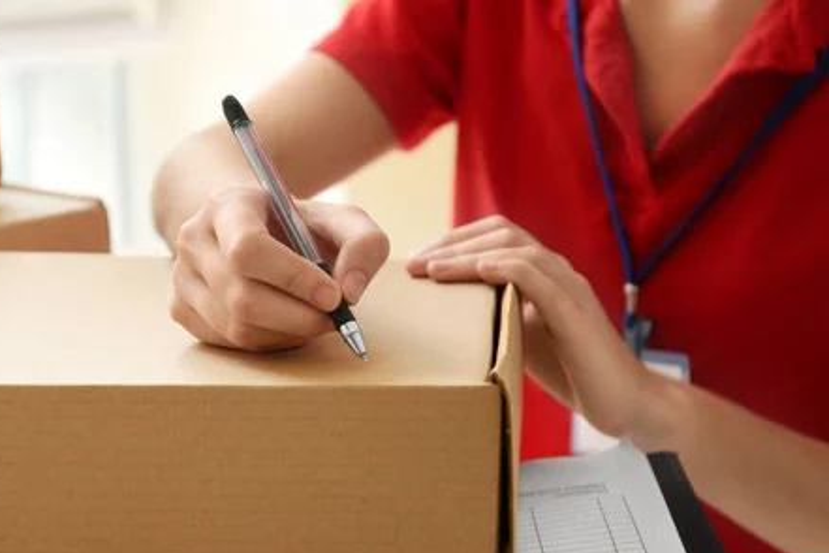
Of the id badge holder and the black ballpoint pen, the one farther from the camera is the id badge holder.
